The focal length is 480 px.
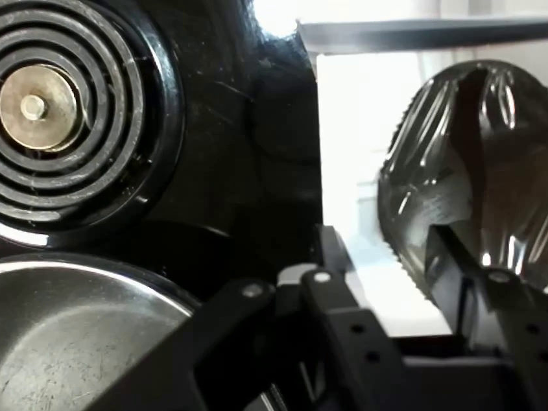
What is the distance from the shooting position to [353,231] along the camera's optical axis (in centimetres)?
17.4

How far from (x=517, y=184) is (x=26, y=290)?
26.2 cm

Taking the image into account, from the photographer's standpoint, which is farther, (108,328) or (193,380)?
(108,328)

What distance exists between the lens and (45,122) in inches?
12.52

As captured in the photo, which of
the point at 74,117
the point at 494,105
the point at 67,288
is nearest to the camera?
the point at 494,105

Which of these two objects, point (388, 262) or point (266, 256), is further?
point (266, 256)

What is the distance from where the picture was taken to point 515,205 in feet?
0.528

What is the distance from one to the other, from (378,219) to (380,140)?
28mm

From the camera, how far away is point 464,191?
0.538ft

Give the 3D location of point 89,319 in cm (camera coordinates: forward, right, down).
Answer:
(31.5, -11.9, 7.4)

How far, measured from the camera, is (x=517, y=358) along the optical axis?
0.282ft

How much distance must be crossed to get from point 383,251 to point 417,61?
0.226 feet

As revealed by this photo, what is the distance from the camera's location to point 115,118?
0.310 m

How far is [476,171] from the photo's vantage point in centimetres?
16.2

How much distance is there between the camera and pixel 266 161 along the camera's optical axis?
309 mm

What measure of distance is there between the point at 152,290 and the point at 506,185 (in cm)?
16.9

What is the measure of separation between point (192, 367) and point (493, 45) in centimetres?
14.4

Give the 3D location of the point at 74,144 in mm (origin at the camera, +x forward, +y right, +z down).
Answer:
(322, -131, -40)

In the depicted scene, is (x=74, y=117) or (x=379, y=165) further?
(x=74, y=117)

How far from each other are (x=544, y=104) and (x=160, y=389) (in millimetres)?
148

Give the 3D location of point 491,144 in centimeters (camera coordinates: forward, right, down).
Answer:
(16.1, 7.5, -2.1)

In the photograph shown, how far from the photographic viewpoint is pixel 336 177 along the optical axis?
17.3 centimetres

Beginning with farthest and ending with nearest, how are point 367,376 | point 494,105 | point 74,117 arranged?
1. point 74,117
2. point 494,105
3. point 367,376
